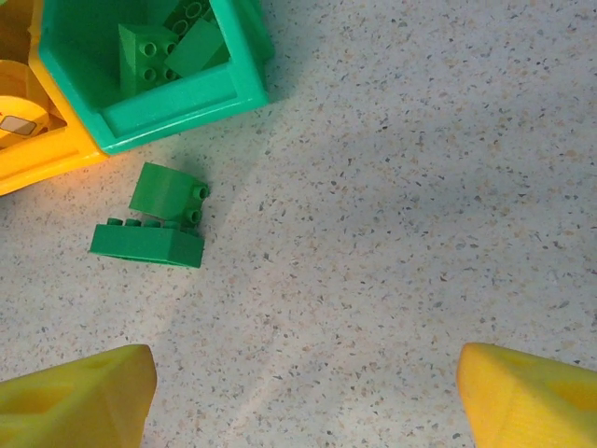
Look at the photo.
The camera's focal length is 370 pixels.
**Suppose the image is mirrored across its horizontal midline. Is the green lego located at column 169, row 195 then right or left of centre?**
left

**Suppose a toy car drives from the green lego located at column 169, row 195 straight to the photo's right side. Does it have to cross the middle of the photo?**
yes

